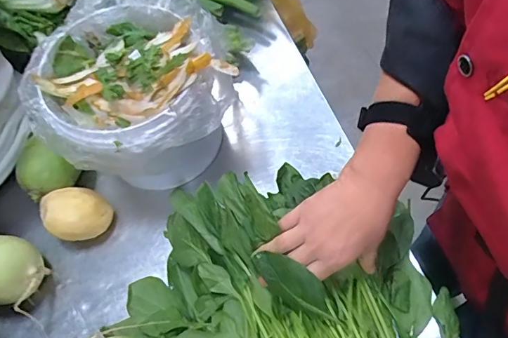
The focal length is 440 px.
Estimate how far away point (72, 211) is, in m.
0.55
